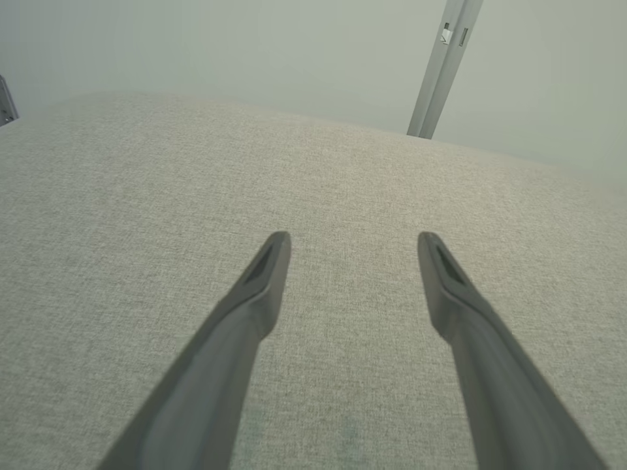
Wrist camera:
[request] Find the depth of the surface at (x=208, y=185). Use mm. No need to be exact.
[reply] 274 mm.
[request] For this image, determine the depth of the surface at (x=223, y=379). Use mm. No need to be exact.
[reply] 67 mm.
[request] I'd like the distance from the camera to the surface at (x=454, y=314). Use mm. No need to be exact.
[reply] 74 mm.
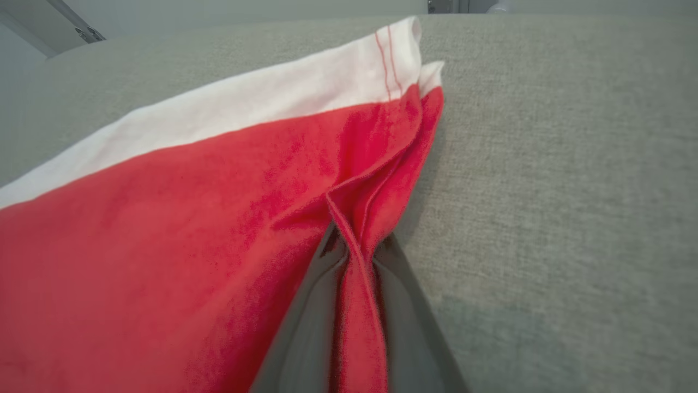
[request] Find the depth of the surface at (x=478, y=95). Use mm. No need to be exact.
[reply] 116 mm.
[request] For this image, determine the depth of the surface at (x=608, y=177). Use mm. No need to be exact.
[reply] 86 mm.
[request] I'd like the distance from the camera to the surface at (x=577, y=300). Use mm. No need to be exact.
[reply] 72 mm.
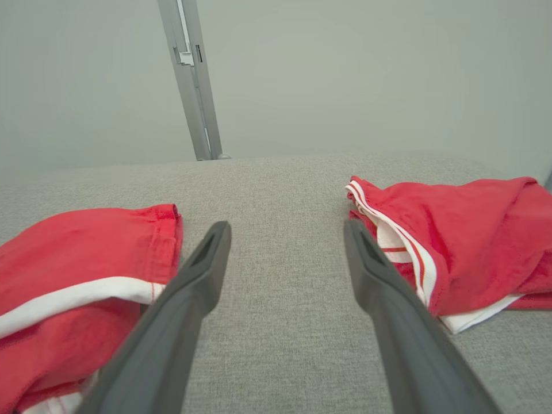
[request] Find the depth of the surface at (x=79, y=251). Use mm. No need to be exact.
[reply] 192 mm.
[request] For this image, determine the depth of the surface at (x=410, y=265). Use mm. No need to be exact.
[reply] 202 mm.
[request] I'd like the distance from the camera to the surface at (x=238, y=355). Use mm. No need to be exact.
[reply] 182 mm.
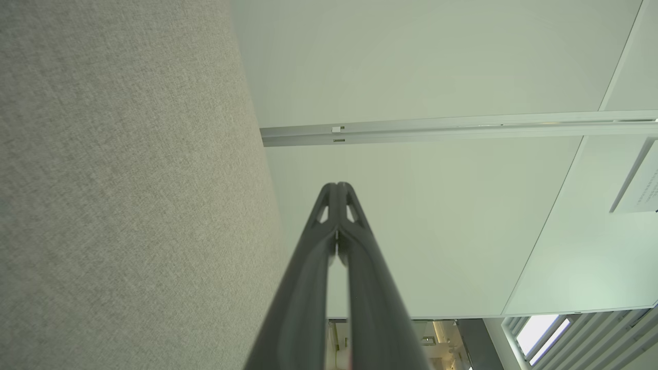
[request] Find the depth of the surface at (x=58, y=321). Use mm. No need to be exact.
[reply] 118 mm.
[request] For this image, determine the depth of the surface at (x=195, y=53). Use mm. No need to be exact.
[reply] 233 mm.
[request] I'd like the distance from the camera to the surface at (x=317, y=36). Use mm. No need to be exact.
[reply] 598 mm.
